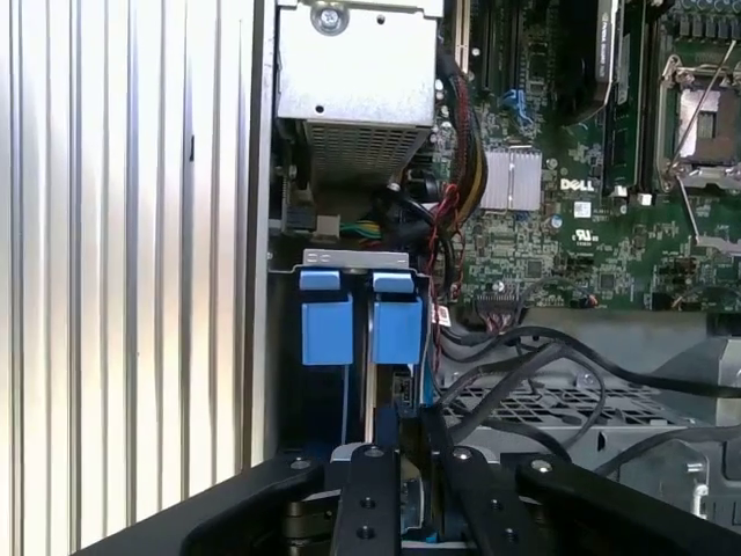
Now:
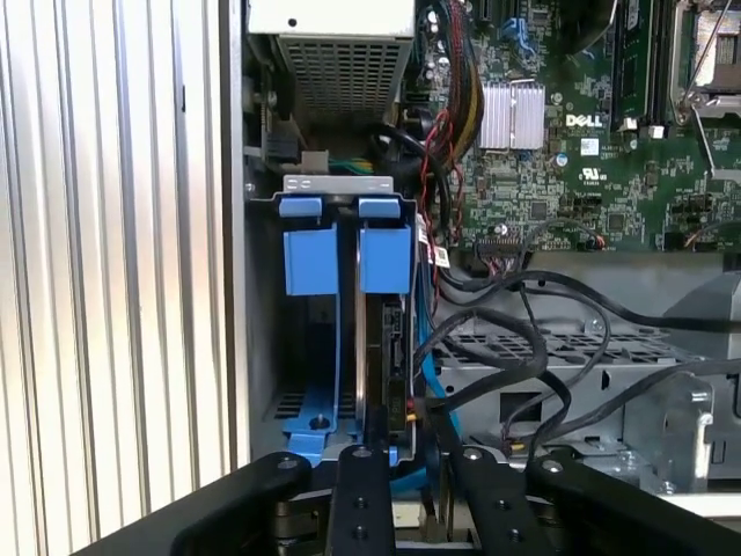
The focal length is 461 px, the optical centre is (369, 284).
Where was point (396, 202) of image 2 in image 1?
[409, 277]
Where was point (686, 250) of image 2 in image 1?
[672, 310]
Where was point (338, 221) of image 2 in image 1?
[353, 291]
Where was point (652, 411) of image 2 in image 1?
[648, 475]
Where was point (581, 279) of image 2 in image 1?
[574, 335]
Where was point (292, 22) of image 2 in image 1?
[319, 109]
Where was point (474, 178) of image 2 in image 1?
[473, 236]
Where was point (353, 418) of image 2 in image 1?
hidden
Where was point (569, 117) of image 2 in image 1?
[563, 181]
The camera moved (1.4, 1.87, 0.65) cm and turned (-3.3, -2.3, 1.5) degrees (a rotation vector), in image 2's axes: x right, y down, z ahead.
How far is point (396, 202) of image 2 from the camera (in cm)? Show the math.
In image 1: (409, 277)
Lens distortion: small
Corrected for the turn = (409, 277) rotated by (3.3, 2.3, -1.5) degrees = (427, 249)
Disparity in y = 249 - 202 = 47 px
Pixels from centre = 249 - 284 = -35 px
Depth = (focal length * move down - pixels from centre * move ahead) / disparity = (461 * 1.87 - (-35) * 0.65) / 47 = (862.07 - (-22.75)) / 47 = 884.82 / 47 = 18.8 cm
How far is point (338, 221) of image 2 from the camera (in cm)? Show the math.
In image 1: (353, 291)
Lens distortion: small
Corrected for the turn = (353, 291) rotated by (3.3, 2.3, -1.5) degrees = (371, 265)
Disparity in y = 265 - 221 = 44 px
Pixels from centre = 265 - 284 = -19 px
Depth = (focal length * move down - pixels from centre * move ahead) / disparity = (461 * 1.87 - (-19) * 0.65) / 44 = (862.07 - (-12.35)) / 44 = 874.42 / 44 = 19.9 cm
